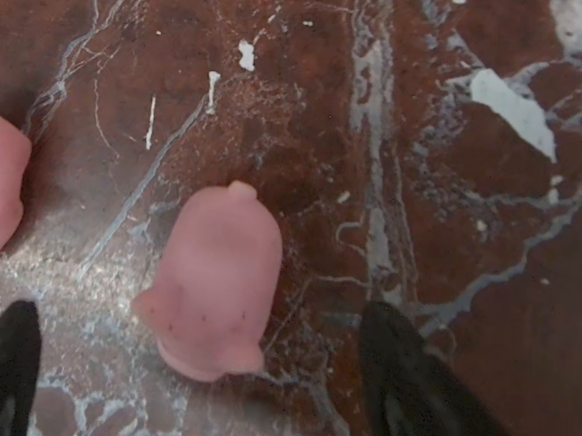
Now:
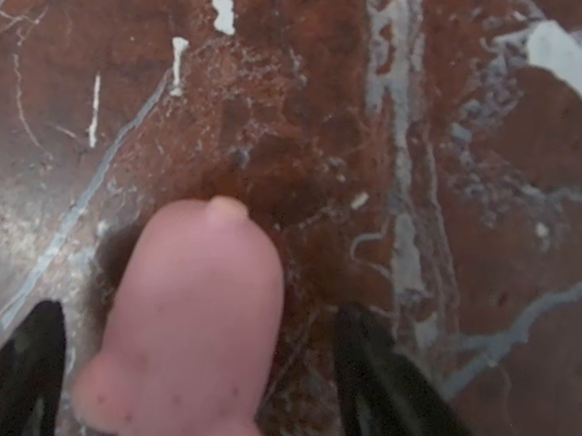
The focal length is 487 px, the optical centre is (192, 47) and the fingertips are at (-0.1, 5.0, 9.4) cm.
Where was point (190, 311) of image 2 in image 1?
[214, 257]
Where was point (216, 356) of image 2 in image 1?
[231, 290]
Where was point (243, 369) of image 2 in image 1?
[250, 302]
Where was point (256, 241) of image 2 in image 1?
[261, 213]
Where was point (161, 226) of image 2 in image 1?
[195, 201]
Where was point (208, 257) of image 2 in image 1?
[227, 219]
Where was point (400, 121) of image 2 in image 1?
[375, 139]
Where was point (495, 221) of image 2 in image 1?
[445, 217]
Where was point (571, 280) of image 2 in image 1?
[503, 265]
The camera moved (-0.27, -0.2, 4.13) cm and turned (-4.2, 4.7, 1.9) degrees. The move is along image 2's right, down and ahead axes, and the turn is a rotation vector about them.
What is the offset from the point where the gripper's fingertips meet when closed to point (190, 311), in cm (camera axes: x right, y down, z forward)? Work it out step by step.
Match in image 1: (214, 257)
Lens distortion: small
Corrected for the turn = (214, 257) rotated by (4.2, -4.7, -1.9) degrees = (180, 216)
Parallax in y = 216 − 311 = -95 px
Pixels from centre = 216 − 47 = 169 px
Depth = (focal length × move down − pixels from centre × move ahead) ÷ parallax = (487 × (-0.2) − 169 × 4.13) ÷ (-95) = (-97.4 − 697.97) ÷ (-95) = -795.37 ÷ (-95) = 8.4 cm
Right of the camera ≈ 0.0 cm
Down from the camera ≈ 4.2 cm
From the fingertips = (right, down, depth) − fingertips = (0.0, 4.2, 8.4) − (-0.1, 5.0, 9.4) = (0.1, -0.8, -1.0) cm
Between the fingers? maybe
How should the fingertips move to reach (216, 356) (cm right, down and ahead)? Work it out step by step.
Match in image 1: (231, 290)
Lens distortion: small
Corrected for the turn = (231, 290) rotated by (4.2, -4.7, -1.9) degrees = (197, 245)
Parallax in y = 245 − 356 = -111 px
Pixels from centre = 245 − 47 = 198 px
Depth = (focal length × move down − pixels from centre × move ahead) ÷ parallax = (487 × (-0.2) − 198 × 4.13) ÷ (-111) = (-97.4 − 817.74) ÷ (-111) = -915.14 ÷ (-111) = 8.2 cm
Right of the camera ≈ 0.4 cm
Down from the camera ≈ 4.9 cm
From the fingertips = (right, down, depth) − fingertips = (0.4, 4.9, 8.2) − (-0.1, 5.0, 9.4) = (0.5, -0.1, -1.2) cm
Between the fingers? yes
